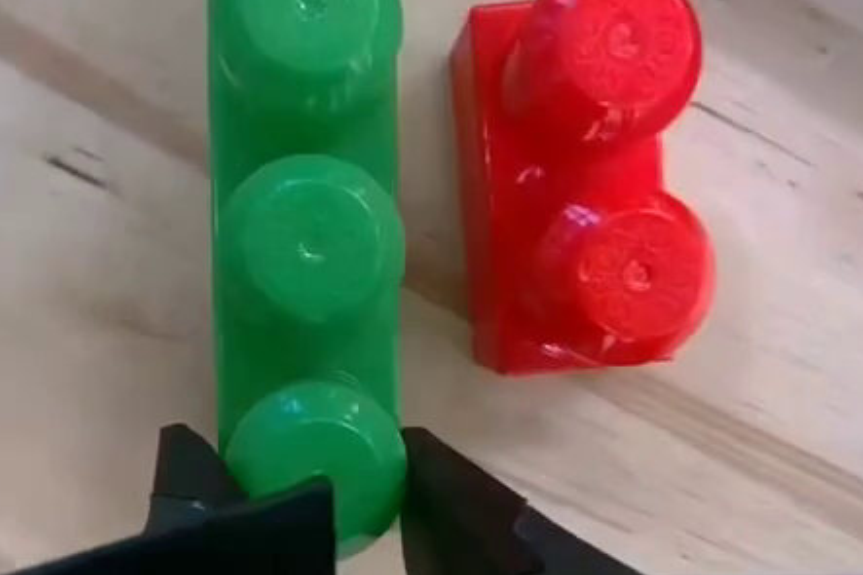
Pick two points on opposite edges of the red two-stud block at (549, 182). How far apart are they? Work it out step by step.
Actual size ≈ 3.3 cm
Edge pixels: (459, 186), (664, 177)
Size in pixels = √((664 - 459)² + (186 - 177)²) = 205 px
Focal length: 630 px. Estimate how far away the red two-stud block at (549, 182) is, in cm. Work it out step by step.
Distance from the camera = focal length · actual size / size in pixels = 630 · 3.3 / 205 = 10.1 cm
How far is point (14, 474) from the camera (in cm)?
12.5
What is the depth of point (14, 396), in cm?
12.4
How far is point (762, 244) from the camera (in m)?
0.125
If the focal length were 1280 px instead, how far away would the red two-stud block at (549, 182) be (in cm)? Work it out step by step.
Distance from the camera = focal length · actual size / size in pixels = 1280 · 3.3 / 205 = 20.6 cm
